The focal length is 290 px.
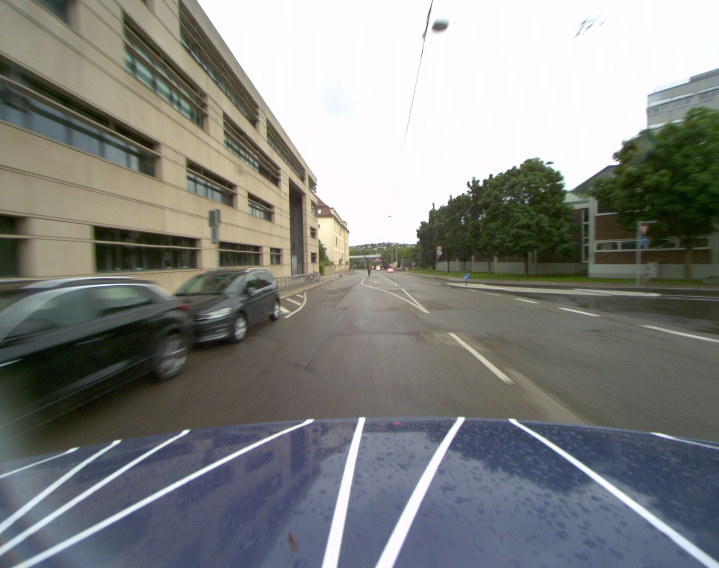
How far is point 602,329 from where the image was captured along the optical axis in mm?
8632

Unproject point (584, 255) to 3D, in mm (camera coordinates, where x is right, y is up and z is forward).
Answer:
(25484, 3302, 32613)

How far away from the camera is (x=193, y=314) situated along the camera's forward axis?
589cm

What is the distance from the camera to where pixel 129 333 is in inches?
147

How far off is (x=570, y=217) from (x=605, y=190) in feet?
31.2

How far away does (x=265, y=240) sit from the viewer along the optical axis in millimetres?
26499

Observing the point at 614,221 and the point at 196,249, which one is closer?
the point at 196,249

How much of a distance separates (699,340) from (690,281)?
18180 millimetres

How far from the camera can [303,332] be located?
8.06m

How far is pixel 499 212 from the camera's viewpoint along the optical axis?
2984 cm

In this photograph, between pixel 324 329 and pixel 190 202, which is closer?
pixel 324 329

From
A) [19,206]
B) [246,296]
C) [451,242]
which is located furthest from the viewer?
[451,242]

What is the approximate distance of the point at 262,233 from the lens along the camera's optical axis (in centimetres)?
2599

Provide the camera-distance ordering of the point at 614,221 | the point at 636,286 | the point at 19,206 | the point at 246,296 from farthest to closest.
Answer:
the point at 614,221, the point at 636,286, the point at 19,206, the point at 246,296

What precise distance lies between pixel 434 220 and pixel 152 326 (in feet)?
231

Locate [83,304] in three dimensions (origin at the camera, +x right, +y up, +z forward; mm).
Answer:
(-3072, -228, 3335)

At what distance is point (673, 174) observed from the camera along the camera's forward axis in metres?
18.4

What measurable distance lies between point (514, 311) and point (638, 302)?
716 cm

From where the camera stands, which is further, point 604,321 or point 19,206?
point 604,321

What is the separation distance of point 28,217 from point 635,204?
29723 mm

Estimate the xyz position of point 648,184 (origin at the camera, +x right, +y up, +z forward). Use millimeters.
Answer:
(17688, 6088, 17410)

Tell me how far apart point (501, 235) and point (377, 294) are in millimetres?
16690

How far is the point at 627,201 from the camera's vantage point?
62.6ft
